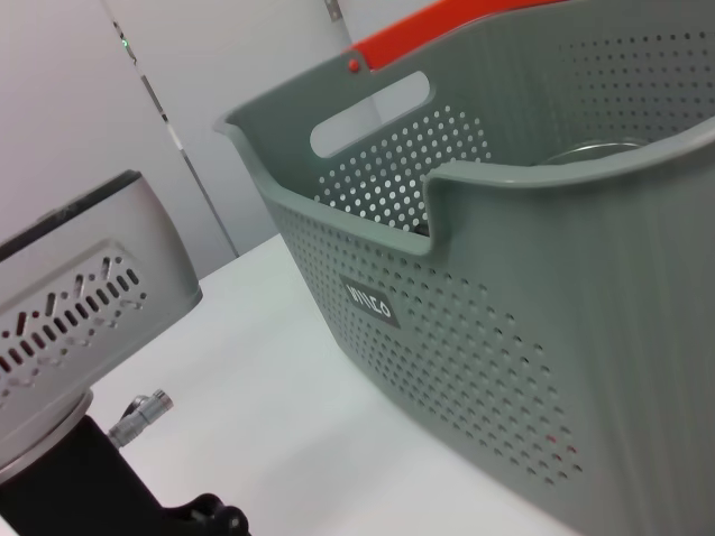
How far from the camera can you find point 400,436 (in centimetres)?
41.2

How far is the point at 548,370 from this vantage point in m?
0.245

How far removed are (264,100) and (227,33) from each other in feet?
1.140

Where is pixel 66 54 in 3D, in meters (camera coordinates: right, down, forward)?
(-0.304, -0.224, 0.724)

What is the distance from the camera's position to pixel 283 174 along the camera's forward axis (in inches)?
19.16

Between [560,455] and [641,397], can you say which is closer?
[641,397]

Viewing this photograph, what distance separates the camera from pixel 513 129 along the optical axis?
0.547 m

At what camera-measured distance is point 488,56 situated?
0.521 m

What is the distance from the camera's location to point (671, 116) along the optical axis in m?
0.449

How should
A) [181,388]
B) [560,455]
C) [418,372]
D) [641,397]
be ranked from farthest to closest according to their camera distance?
[181,388] > [418,372] > [560,455] > [641,397]

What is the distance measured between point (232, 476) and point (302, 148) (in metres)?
0.229

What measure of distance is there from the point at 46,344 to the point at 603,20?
39.4cm

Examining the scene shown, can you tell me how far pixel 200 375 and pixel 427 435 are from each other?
0.238 m

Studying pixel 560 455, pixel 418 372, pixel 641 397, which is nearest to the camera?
pixel 641 397

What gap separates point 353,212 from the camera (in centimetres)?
52.4

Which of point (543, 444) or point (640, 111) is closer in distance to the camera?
point (543, 444)

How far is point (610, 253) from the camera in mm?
192

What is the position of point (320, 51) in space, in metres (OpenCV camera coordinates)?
(-0.043, -0.253, 0.797)

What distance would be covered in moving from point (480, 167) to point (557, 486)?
0.159 metres

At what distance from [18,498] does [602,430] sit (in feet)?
0.671

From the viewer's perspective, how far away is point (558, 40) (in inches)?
19.23

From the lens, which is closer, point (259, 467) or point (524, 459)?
point (524, 459)

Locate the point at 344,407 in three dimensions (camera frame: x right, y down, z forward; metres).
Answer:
(-0.009, 0.094, 0.456)
